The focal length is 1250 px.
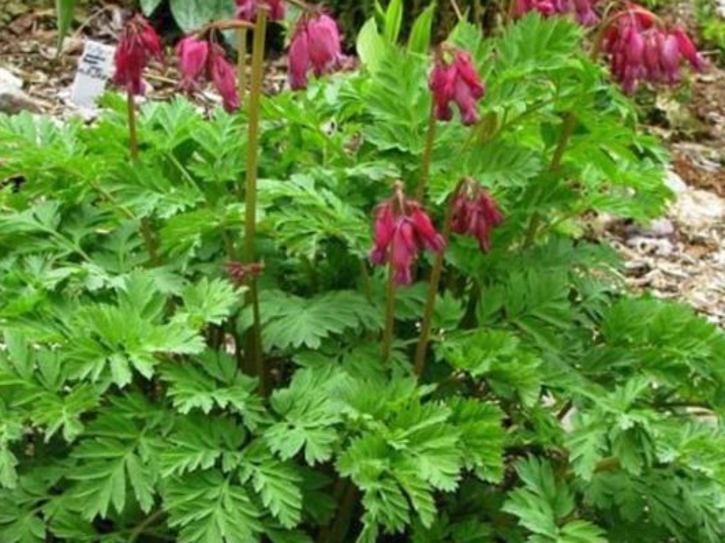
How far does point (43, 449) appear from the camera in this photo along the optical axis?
2402mm

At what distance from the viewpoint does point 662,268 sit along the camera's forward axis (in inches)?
178

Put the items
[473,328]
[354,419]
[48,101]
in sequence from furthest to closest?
1. [48,101]
2. [473,328]
3. [354,419]

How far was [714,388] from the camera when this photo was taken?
2.38 meters

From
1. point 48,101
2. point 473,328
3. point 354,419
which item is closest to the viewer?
point 354,419

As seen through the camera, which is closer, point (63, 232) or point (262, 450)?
point (262, 450)

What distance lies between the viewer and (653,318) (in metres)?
2.43

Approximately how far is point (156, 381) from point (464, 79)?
34.7 inches

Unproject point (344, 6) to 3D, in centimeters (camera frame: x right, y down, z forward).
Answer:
(-8, -118, 556)

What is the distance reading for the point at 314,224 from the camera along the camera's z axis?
7.52 ft

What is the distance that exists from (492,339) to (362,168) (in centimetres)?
41

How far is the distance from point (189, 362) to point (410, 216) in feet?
1.74

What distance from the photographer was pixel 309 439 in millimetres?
2093

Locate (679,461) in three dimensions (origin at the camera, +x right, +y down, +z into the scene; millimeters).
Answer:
(551, 331, 2190)

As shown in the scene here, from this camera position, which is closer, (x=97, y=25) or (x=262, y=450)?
(x=262, y=450)

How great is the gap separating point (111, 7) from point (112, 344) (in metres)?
3.70

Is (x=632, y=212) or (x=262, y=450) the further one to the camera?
(x=632, y=212)

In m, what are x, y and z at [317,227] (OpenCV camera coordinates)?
(-0.08, -0.08, 2.29)

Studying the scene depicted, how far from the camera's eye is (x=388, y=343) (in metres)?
2.34

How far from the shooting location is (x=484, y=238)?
2192mm

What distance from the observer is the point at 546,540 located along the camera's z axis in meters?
2.18

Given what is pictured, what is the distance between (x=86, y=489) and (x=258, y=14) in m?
0.85

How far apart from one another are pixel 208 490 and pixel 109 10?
12.6ft
